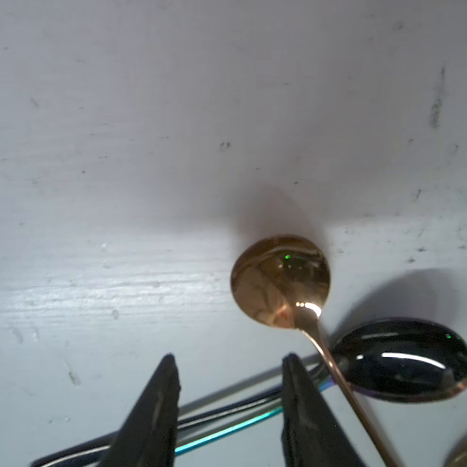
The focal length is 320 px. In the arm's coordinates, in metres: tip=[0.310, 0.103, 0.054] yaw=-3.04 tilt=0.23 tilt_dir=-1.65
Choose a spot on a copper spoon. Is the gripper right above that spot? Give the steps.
Copper spoon: at (281, 285)
Going straight down, the gripper lands at: (221, 292)
Gap right in the picture ≈ 0.023 m
Gap up in the picture ≈ 0.009 m
Picture right, in the arm's axes = (cos(yaw), sin(yaw)) = (cos(-3.04), sin(-3.04)) = (-0.995, -0.101)
Picture up, in the arm's axes = (-sin(yaw), cos(yaw)) = (0.101, -0.995)
Move = gap right × picture right + gap up × picture up = 0.023 × (-0.995, -0.101) + 0.009 × (0.101, -0.995) = (-0.022, -0.011) m
New position = tip + move = (0.310, 0.103) + (-0.022, -0.011) = (0.288, 0.092) m
Distance to move = √((-0.022)² + (-0.011)²) = 0.025 m
Lined up (within 0.02 m)? 0.025 ≥ 0.02, so no
